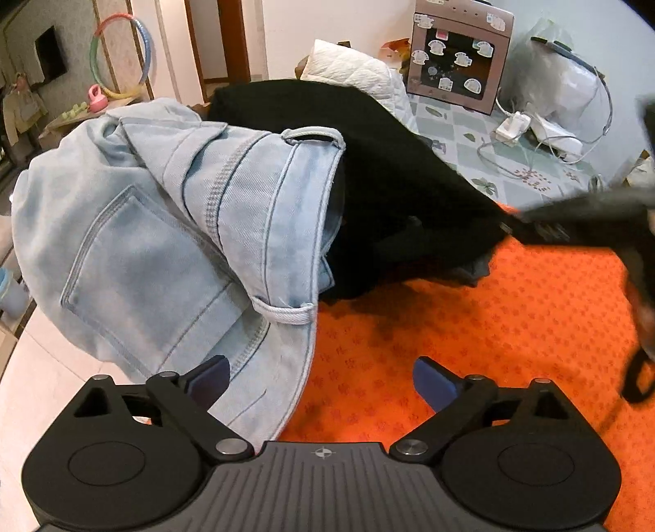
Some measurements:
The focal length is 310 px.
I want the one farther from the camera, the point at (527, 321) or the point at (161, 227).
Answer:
point at (527, 321)
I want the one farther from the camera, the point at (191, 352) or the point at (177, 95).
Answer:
point at (177, 95)
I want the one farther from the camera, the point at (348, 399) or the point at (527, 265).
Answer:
point at (527, 265)
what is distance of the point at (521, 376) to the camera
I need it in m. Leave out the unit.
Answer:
0.302
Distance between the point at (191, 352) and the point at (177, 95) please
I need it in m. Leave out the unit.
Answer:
2.727
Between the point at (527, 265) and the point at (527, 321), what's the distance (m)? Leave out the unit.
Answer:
0.104
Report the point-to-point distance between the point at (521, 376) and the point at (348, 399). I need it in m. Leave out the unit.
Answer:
0.213
